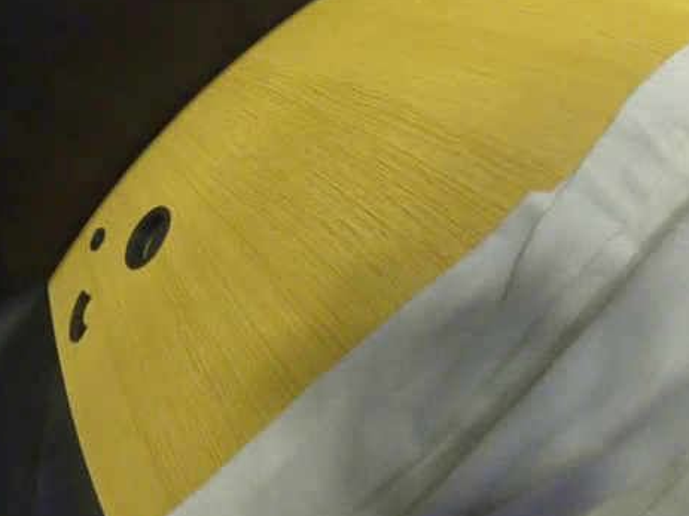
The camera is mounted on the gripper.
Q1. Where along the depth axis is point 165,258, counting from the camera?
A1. I'd say 12.5 inches.

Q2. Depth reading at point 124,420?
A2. 10.2 inches from the camera.

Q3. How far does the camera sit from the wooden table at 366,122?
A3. 10.5 inches.

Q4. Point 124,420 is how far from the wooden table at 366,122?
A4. About 9.8 inches, straight-line.

